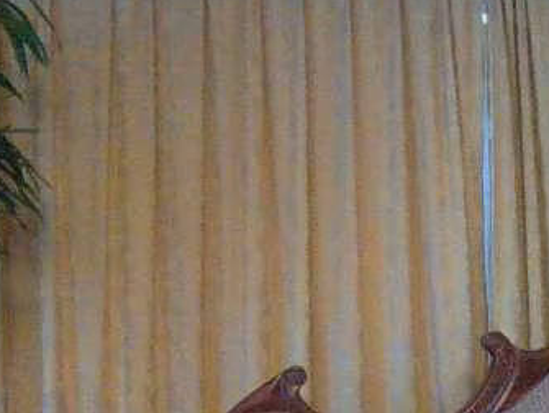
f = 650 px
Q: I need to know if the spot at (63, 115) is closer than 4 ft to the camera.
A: no
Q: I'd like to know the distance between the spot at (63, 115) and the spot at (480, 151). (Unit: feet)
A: 5 ft
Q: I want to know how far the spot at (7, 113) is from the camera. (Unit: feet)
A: 8 ft
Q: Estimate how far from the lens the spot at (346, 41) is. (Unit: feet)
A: 8 ft
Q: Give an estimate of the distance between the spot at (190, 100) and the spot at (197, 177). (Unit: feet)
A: 1 ft
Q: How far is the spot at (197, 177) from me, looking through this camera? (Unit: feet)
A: 8 ft
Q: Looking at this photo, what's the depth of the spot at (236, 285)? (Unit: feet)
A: 7 ft
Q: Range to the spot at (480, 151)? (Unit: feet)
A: 8 ft
